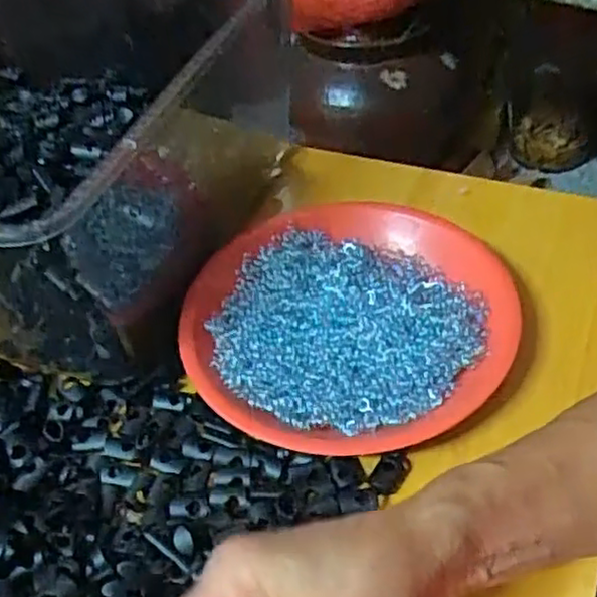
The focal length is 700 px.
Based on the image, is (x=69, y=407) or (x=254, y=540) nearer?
(x=254, y=540)

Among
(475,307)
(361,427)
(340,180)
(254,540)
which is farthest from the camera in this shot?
(340,180)

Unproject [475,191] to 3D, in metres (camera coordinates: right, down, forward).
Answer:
(0.133, -0.077, 0.526)

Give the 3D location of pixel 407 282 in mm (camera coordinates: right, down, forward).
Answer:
(69, -8, 440)

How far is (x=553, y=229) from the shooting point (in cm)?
49.7

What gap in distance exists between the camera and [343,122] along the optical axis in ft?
3.630

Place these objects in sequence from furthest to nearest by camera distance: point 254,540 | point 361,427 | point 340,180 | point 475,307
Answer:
point 340,180 > point 475,307 > point 361,427 > point 254,540

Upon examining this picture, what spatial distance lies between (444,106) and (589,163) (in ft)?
1.061

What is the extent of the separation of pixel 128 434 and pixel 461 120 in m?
0.976

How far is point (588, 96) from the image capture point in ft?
3.916

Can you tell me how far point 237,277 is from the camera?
444 mm

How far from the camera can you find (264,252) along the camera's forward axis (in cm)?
45.4

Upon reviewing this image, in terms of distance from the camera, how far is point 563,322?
43.7 centimetres

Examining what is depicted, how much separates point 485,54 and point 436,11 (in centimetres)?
12.7

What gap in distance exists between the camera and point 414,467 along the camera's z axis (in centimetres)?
36.5

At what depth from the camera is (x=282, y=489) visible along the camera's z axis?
357mm

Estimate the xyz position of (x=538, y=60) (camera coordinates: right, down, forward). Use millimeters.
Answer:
(382, -368, 1137)

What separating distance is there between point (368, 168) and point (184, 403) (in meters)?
0.242

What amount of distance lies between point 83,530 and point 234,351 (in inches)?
4.87

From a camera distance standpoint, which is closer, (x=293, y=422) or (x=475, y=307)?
(x=293, y=422)

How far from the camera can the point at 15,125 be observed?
20.41 inches

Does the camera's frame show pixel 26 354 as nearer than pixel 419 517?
No
